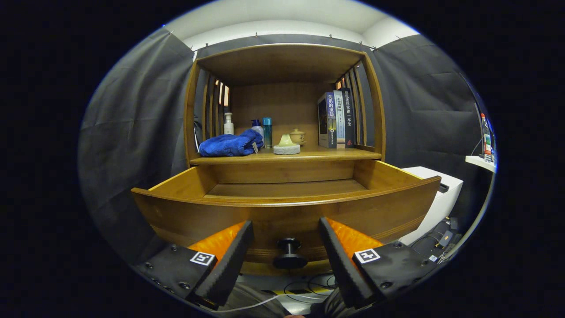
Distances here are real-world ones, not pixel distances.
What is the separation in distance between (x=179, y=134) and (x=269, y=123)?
857mm

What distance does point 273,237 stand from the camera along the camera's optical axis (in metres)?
0.148

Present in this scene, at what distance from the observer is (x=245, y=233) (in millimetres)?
118

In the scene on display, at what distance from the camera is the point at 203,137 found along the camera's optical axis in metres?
0.443

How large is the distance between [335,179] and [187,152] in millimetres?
505

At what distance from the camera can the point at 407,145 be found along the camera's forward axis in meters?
1.068

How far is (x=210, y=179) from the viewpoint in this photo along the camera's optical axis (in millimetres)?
445

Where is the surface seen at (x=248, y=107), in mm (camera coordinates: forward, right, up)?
(679, -198, 341)

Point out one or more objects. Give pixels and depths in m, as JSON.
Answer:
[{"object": "brown wooden cabinet", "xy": [282, 110], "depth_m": 0.683}]

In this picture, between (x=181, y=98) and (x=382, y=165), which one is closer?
(x=382, y=165)

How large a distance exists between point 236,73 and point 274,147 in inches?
17.35

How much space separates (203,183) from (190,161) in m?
0.090

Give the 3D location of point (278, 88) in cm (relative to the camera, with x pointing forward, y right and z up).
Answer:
(65.2, -4.0, 45.6)

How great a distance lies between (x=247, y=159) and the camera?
36.1 centimetres

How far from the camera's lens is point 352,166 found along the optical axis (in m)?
0.494

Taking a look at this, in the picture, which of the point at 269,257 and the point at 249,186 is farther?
the point at 249,186

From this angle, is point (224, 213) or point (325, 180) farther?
point (325, 180)

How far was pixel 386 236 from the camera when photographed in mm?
158
